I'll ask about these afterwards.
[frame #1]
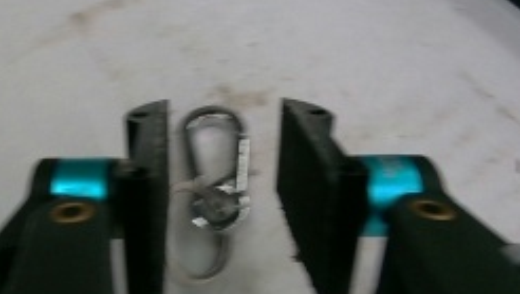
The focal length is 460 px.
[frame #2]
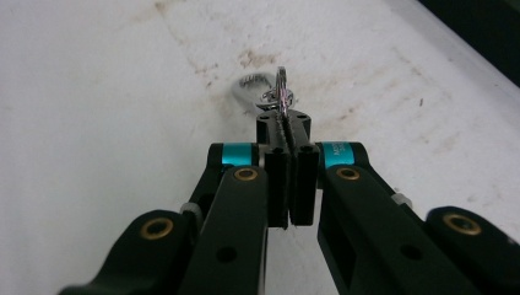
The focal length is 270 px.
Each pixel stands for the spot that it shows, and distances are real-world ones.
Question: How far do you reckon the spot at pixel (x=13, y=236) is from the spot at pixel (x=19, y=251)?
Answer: 0.7 cm or so.

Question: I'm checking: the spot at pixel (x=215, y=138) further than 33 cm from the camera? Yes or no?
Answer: no

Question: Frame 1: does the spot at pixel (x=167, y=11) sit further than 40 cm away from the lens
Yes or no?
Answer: no

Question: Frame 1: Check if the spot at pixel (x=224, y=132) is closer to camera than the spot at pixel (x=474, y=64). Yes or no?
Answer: yes

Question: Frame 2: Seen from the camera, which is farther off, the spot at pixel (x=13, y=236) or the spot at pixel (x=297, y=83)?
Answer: The spot at pixel (x=297, y=83), I'd say.

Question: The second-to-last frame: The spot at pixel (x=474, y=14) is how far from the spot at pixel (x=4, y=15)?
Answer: Just about 19.6 cm.

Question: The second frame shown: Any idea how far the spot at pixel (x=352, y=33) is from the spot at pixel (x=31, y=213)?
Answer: Somewhere around 19.8 cm.

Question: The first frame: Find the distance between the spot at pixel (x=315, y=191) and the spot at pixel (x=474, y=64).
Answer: Looks like 12.8 cm.

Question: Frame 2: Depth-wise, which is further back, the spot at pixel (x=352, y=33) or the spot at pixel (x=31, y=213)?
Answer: The spot at pixel (x=352, y=33) is further.

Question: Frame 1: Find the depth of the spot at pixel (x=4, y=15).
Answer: Around 17.8 cm.

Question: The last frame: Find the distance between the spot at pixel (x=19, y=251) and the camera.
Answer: The spot at pixel (x=19, y=251) sits about 10.8 cm away.

